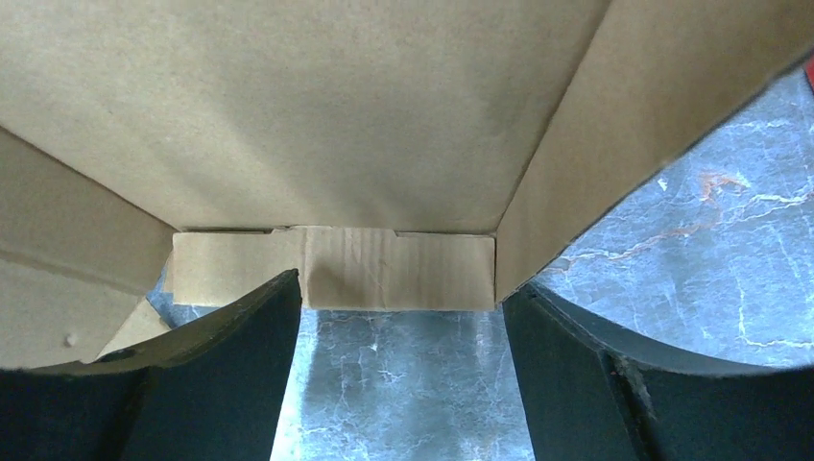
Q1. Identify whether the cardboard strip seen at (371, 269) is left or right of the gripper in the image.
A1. left

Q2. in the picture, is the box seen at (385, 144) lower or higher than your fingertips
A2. higher

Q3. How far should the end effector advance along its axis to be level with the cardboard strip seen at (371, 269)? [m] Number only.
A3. 0.007

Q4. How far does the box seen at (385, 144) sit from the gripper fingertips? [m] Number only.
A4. 0.064

